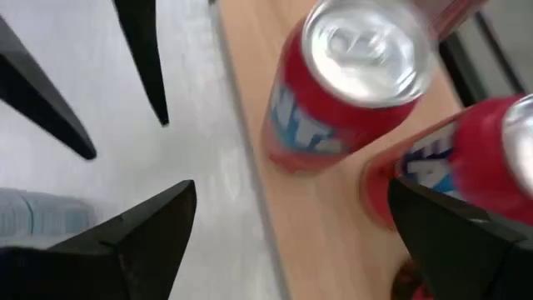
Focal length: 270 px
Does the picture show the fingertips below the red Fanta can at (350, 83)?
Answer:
yes
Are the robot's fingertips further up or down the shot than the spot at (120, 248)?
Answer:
up
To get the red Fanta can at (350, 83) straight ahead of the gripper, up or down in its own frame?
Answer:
up
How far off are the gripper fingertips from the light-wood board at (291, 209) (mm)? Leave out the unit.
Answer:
108
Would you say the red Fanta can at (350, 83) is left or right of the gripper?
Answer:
right
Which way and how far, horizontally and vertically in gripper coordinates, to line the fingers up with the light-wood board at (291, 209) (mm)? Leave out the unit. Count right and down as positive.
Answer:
[10, 64]
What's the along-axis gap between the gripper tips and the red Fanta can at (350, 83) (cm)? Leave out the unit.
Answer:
1.7
